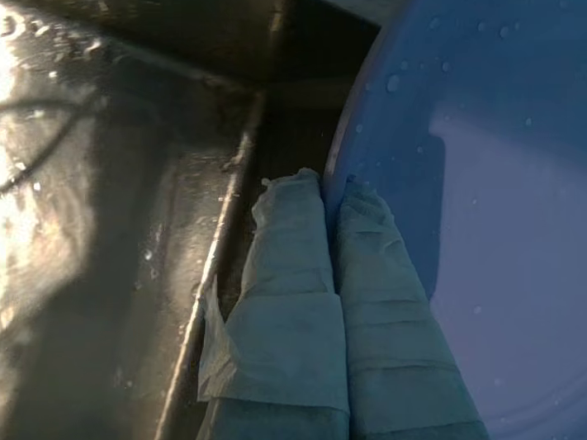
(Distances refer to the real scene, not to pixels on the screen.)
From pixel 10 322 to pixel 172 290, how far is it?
119 millimetres

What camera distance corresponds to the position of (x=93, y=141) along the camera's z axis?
0.38 metres

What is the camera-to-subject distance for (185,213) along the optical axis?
41.6 cm

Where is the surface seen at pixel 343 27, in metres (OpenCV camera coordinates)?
(0.020, -0.078, 0.219)

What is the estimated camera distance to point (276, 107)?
40.2cm

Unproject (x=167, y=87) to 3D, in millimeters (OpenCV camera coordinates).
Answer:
(-94, -98, 391)

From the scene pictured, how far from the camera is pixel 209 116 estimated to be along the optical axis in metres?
0.41

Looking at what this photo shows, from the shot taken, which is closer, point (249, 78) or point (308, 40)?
point (308, 40)

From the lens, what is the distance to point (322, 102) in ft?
1.13

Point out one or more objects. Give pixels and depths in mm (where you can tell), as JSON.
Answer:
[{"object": "wet lilac plate", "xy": [575, 198]}, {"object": "sink", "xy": [15, 272], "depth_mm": 371}]

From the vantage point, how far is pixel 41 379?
392 millimetres

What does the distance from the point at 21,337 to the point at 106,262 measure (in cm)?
8.1

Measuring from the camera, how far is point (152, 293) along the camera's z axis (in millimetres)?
418

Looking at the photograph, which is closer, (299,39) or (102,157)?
(299,39)

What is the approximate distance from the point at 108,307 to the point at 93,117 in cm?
14.3

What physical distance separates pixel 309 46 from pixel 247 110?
0.16 meters

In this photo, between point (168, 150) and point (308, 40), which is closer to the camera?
point (308, 40)

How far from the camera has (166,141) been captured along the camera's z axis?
399mm
